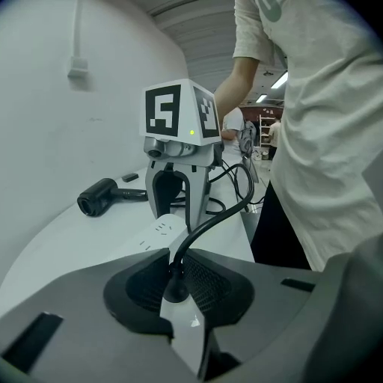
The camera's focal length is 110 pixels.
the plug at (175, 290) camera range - 9 cm
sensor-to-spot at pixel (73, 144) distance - 28 cm
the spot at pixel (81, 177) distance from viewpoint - 33 cm
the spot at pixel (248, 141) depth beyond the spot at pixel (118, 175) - 77 cm
